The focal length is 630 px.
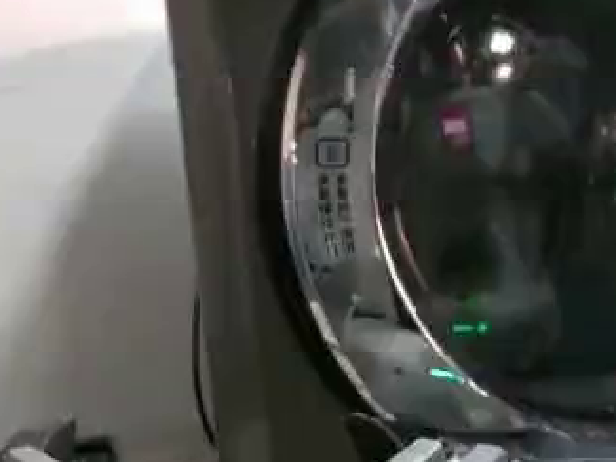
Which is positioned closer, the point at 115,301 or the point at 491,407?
the point at 491,407

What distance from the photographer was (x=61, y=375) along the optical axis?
1.198 metres

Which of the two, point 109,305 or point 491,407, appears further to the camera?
point 109,305

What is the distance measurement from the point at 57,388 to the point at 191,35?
0.939m

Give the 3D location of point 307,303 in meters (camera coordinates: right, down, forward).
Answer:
(-0.002, 0.053, 0.463)

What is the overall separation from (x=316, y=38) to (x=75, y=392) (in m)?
0.995

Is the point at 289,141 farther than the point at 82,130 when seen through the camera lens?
No

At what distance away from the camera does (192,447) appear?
4.052 feet

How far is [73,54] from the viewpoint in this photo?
1205 mm

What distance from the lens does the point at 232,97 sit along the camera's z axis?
493mm

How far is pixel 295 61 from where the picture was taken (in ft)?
1.520

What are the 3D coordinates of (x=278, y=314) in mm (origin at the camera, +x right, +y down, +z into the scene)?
(-24, 66, 496)

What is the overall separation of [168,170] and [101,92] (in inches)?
8.02

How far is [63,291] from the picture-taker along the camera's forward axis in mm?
1199

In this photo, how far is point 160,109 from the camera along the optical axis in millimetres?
1234

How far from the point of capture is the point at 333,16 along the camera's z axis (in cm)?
46.1

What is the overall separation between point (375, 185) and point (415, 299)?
3.47 inches

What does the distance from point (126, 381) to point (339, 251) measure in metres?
0.897

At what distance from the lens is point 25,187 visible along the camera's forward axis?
1.190m

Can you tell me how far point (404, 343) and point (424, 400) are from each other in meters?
0.045

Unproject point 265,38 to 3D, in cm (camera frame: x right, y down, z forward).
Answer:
(-3.5, -14.5, 49.0)
